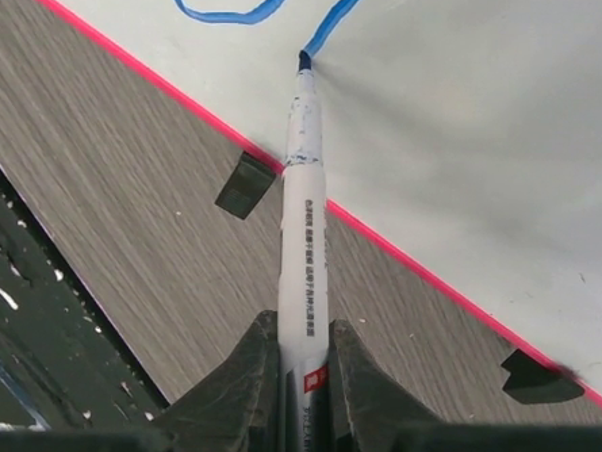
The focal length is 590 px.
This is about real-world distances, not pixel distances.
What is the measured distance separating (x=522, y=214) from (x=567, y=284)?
0.034 m

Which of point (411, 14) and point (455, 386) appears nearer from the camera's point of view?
point (411, 14)

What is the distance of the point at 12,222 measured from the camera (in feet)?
0.834

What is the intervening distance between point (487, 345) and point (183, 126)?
164 millimetres

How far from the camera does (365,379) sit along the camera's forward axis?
0.322 feet

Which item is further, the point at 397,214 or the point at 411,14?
the point at 397,214

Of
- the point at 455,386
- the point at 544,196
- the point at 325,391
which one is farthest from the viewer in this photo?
the point at 455,386

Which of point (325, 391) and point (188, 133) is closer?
point (325, 391)

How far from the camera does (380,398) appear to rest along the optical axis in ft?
0.293

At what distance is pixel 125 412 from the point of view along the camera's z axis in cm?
29.3

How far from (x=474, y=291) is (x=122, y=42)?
14.8 cm

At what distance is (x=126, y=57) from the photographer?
0.203 metres

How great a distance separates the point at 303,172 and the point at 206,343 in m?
0.163

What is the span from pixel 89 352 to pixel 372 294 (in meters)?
0.138

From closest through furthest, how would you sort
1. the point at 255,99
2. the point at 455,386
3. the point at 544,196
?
the point at 544,196 < the point at 255,99 < the point at 455,386

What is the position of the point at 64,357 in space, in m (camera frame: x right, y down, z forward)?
(-0.114, 0.064, 0.281)

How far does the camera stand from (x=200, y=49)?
175 mm

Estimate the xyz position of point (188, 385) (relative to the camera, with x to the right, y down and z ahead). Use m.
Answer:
(-0.055, 0.078, 0.283)

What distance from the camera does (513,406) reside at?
0.276 m

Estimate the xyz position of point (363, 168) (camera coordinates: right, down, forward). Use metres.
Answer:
(0.020, -0.018, 0.183)

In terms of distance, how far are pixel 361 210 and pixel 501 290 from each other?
5.6cm

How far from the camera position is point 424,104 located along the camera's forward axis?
146 millimetres

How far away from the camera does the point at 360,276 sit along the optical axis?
0.832 feet
